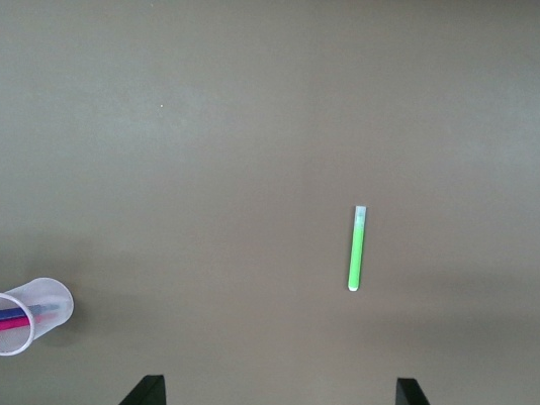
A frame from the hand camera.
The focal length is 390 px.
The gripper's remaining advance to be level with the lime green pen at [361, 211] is 17 in.
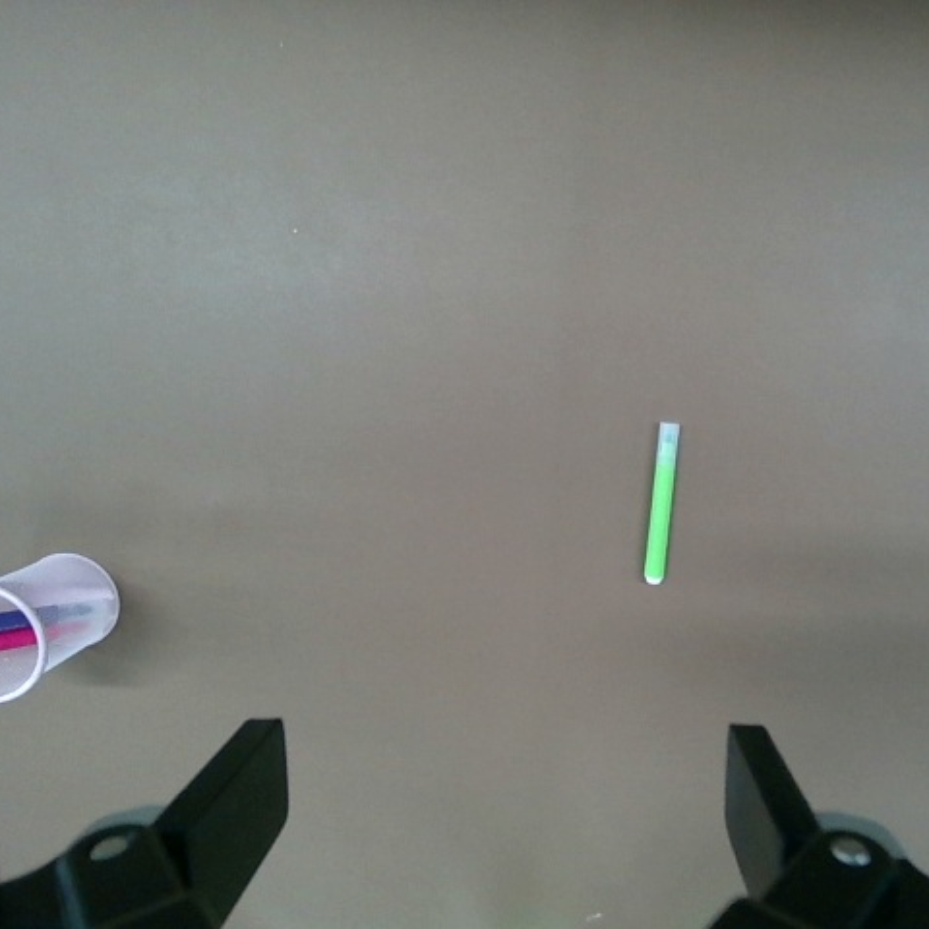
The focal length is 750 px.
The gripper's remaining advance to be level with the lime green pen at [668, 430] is 17 in.
